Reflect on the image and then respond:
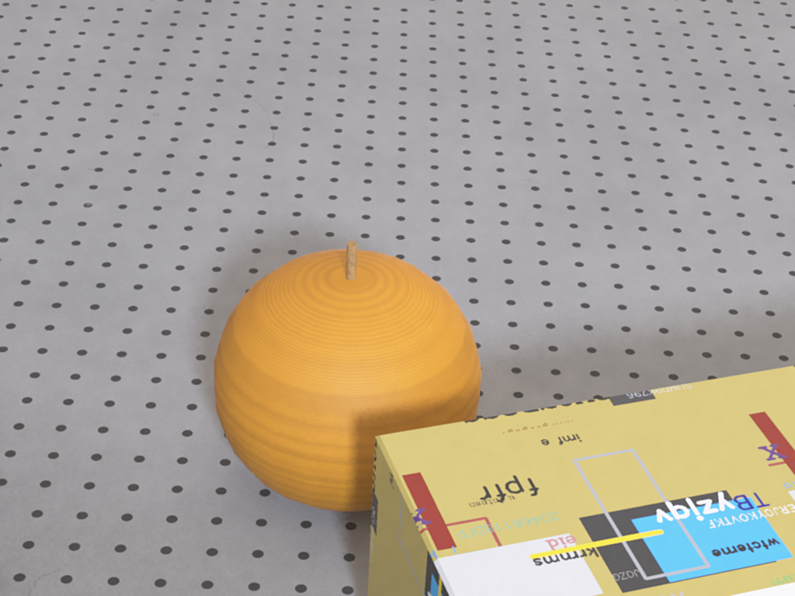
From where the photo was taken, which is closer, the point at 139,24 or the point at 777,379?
the point at 777,379

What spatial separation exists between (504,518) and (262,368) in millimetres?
87

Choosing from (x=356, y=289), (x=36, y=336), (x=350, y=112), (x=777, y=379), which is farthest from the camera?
(x=350, y=112)

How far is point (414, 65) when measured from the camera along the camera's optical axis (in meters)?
0.647

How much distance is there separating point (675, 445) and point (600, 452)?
0.017 m

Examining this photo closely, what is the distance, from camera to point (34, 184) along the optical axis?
562 millimetres

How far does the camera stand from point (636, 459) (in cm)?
35.7

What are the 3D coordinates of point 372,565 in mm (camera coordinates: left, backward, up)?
(6, -380, -61)

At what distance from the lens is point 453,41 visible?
0.665 meters

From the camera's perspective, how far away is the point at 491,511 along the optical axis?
341 mm

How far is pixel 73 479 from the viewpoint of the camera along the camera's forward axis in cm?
44.0

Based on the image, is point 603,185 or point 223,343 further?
point 603,185

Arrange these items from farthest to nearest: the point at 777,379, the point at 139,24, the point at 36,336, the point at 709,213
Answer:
1. the point at 139,24
2. the point at 709,213
3. the point at 36,336
4. the point at 777,379

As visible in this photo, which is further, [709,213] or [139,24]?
[139,24]

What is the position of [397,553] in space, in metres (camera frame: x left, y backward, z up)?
(0.000, -0.356, -0.055)

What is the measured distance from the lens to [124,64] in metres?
0.637

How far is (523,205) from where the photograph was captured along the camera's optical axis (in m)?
0.565

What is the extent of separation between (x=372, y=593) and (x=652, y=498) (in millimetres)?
75

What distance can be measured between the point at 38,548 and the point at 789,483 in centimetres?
18.8

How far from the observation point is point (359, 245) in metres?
0.540

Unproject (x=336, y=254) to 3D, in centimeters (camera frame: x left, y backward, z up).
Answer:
(1.6, -42.2, 1.1)

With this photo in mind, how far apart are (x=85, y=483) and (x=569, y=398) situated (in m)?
0.139

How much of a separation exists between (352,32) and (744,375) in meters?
0.327
